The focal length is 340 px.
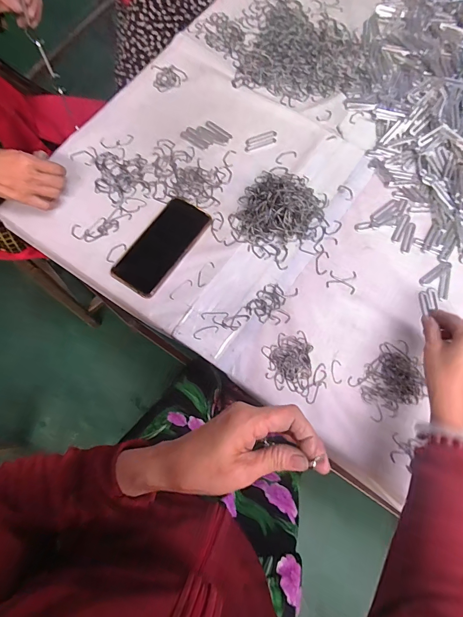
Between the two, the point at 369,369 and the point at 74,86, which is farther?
the point at 74,86

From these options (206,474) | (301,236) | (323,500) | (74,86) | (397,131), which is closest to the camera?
(206,474)

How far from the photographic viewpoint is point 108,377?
1.286 metres

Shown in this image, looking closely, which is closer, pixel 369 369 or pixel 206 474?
pixel 206 474

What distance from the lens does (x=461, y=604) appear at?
0.285 metres

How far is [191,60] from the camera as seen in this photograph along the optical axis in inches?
26.70

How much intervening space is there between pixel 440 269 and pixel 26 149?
2.463 feet

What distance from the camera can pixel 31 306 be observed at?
4.293 feet

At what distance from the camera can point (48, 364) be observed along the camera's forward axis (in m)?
1.314

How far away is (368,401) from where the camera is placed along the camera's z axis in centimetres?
47.1

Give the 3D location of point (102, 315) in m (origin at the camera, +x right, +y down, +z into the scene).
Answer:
(-0.485, 0.025, 1.290)

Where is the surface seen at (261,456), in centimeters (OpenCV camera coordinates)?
(2.3, 11.3, 26.3)

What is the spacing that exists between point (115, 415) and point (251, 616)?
101.4 centimetres

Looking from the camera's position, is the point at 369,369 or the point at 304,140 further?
the point at 304,140

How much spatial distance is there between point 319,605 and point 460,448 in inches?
40.53

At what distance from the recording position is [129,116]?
2.077 ft

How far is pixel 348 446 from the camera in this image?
0.469 metres

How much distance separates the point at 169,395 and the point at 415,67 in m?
0.791

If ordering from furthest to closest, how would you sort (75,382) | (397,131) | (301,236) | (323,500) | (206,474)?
(75,382) → (323,500) → (397,131) → (301,236) → (206,474)

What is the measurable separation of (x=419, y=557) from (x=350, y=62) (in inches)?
31.43

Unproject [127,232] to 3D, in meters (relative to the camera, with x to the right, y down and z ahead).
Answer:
(-0.168, -0.123, 0.552)

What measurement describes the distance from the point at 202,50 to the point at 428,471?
80.4cm

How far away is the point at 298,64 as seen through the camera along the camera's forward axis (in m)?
0.660
